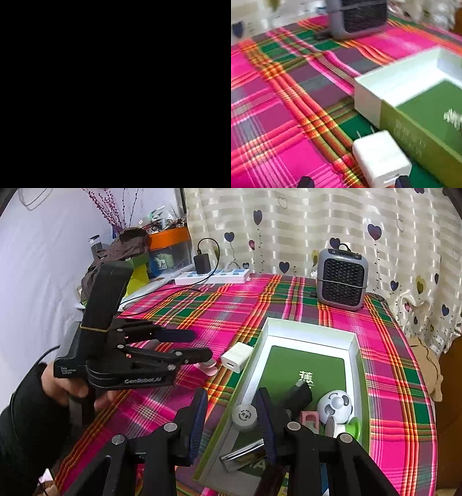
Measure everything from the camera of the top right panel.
how far away is the white charger cube at column 381, row 159 from the camera in this shot
A: 2.8 inches B: 6.1 inches
B
Are the camera and the green box at column 371, row 96 more than 3 inches apart?
A: No B: Yes
B
How far is the spot at pixel column 382, row 80 from me, looking through this camera?
A: 9.0 inches B: 17.2 inches
A
In this picture, how far from the camera is the spot at pixel column 431, row 19?
A: 64.4 inches B: 36.8 inches C: 112.5 inches
B
does the camera sit more than 5 inches from the spot at pixel column 397, row 118
A: No B: Yes
B
How much distance separates the camera from the spot at pixel column 324, row 183?
A: 6.4 inches B: 13.4 inches
A
So which is further, the spot at pixel column 363, row 185 or the spot at pixel column 236, row 100?
A: the spot at pixel column 363, row 185 B: the spot at pixel column 236, row 100
B
Tell me the distance from the camera to the spot at pixel column 417, row 60.
A: 2.3 inches B: 4.8 inches C: 10.0 inches D: 20.7 inches
C
